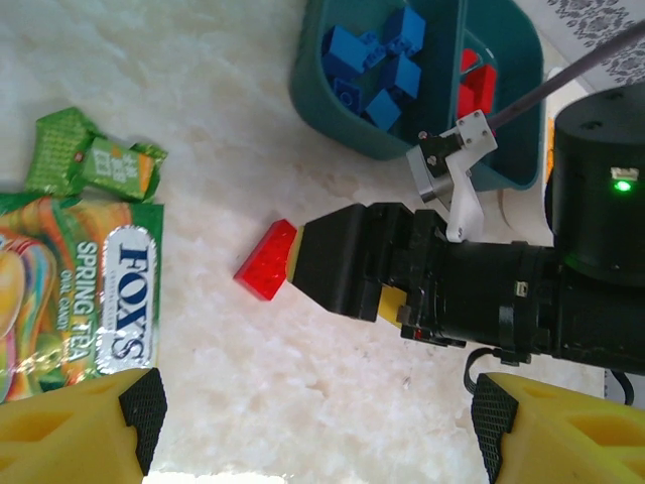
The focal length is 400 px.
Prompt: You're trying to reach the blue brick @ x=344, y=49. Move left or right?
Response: right

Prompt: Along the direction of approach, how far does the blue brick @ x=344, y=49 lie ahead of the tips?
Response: About 13.5 inches, forward only.

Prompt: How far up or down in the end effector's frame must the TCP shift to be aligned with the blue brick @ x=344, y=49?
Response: Go 2.9 inches up.

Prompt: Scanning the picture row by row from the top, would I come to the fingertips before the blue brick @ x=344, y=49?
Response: No.

